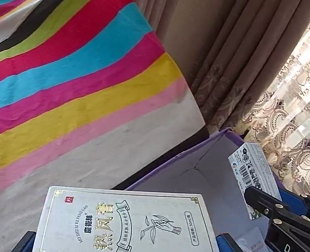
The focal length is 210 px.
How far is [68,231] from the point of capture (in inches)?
3.28

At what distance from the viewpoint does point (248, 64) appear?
0.769 metres

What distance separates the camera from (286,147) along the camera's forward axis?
883 millimetres

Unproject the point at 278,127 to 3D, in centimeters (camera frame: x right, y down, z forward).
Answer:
(59.9, -2.5, 89.3)

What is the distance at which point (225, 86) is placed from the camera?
88.3cm

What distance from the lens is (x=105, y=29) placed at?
1.074 ft

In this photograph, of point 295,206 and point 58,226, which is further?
point 295,206

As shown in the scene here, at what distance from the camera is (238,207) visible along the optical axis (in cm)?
33.2

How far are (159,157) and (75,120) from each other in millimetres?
107

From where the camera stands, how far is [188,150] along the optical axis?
0.796ft

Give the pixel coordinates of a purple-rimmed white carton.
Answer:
(202, 156)

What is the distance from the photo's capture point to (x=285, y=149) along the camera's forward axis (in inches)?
35.08

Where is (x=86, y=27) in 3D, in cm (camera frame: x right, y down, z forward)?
(-11.0, -17.9, 33.1)

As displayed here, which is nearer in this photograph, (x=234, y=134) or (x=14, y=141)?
(x=14, y=141)

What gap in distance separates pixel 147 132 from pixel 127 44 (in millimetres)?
163

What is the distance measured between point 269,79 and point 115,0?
70.2cm

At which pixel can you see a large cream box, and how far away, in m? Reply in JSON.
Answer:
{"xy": [124, 231], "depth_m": 0.091}

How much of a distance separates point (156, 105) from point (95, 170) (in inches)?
5.41
